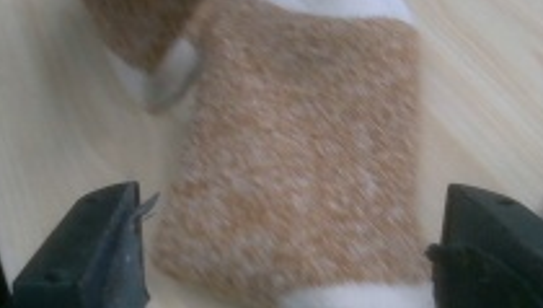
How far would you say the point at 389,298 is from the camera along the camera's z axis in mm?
172

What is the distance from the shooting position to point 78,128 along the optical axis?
0.25 meters

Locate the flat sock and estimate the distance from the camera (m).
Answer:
(301,172), 0.205 m

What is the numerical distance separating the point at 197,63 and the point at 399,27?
0.292ft

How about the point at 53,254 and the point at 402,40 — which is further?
the point at 402,40

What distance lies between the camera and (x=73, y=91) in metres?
0.27

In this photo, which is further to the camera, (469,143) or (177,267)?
(469,143)

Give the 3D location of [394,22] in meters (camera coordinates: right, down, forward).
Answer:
(0.053, -0.057, 0.250)

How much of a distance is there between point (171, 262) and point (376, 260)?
0.07 m

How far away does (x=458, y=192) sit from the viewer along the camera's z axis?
96 mm

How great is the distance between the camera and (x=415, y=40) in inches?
10.05

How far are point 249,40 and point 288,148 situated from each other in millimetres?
53

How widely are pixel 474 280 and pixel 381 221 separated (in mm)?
105

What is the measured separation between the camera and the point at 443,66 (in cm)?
27.7

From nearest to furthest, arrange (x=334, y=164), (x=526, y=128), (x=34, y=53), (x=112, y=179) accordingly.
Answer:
(x=334, y=164), (x=112, y=179), (x=526, y=128), (x=34, y=53)

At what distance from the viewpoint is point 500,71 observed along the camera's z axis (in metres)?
0.28

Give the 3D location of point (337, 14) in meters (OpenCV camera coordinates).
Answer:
(0.027, -0.059, 0.243)

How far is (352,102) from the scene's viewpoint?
0.23 m
